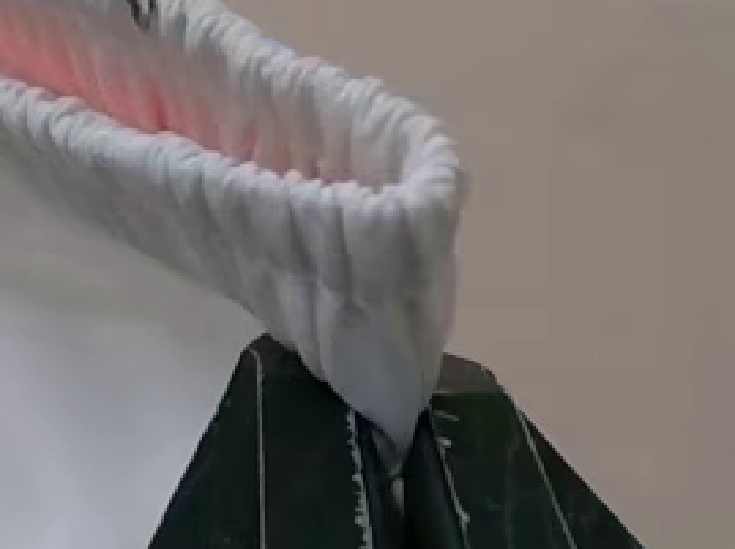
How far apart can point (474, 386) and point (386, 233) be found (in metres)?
0.014

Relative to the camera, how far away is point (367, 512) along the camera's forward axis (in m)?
0.065

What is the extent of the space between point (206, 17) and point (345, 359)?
0.085 feet

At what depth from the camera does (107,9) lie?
0.079m

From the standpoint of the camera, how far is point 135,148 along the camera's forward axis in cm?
7.6

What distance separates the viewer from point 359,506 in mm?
66

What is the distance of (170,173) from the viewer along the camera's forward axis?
2.93 inches

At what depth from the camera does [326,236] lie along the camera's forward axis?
2.71 inches

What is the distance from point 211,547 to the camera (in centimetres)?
6.3

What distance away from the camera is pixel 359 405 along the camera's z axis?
72 mm

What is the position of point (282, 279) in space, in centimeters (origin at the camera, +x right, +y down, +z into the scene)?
(-0.6, 0.0, 7.2)

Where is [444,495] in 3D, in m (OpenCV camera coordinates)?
(0.005, 0.014, 0.067)

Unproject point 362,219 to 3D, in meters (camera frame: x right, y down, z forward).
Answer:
(0.000, -0.004, 0.068)

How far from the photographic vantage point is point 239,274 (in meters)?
0.075
